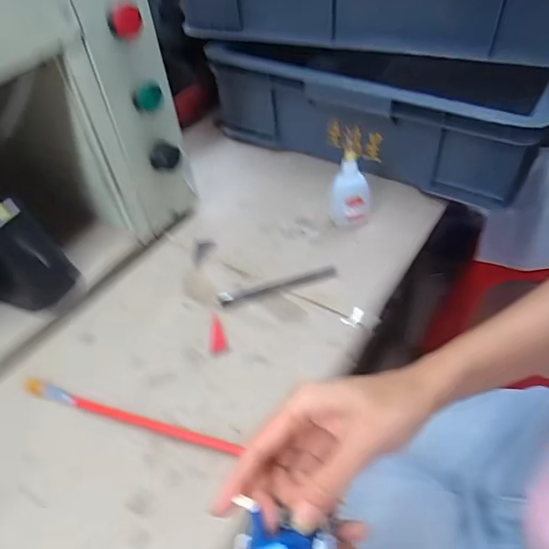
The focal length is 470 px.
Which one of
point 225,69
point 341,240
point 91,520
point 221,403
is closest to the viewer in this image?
point 91,520

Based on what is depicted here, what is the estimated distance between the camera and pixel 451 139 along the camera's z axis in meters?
0.542

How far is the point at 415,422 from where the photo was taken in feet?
0.899

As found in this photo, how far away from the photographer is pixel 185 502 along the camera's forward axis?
353mm

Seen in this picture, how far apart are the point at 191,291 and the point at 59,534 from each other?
238 millimetres

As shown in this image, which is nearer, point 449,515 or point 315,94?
point 449,515

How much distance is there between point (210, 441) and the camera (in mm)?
379

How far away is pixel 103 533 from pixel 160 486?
0.160ft

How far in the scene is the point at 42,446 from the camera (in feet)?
1.303

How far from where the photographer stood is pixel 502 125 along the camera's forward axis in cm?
48.1

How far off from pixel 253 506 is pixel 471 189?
0.429m

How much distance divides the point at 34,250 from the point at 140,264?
0.380ft

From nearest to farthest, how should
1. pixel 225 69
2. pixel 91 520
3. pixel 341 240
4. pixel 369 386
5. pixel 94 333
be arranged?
1. pixel 369 386
2. pixel 91 520
3. pixel 94 333
4. pixel 341 240
5. pixel 225 69

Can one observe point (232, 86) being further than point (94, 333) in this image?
Yes

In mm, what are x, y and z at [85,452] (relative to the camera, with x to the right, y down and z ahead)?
(-154, 145, 389)

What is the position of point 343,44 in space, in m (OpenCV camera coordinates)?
(0.089, -0.296, 0.616)

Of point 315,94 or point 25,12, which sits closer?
point 25,12

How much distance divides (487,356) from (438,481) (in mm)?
224

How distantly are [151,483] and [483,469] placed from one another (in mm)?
316

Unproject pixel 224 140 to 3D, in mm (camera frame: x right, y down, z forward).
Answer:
(-73, -195, 700)

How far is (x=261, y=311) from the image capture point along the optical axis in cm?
47.3

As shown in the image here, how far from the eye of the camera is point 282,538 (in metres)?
0.260

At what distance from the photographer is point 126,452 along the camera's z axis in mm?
383
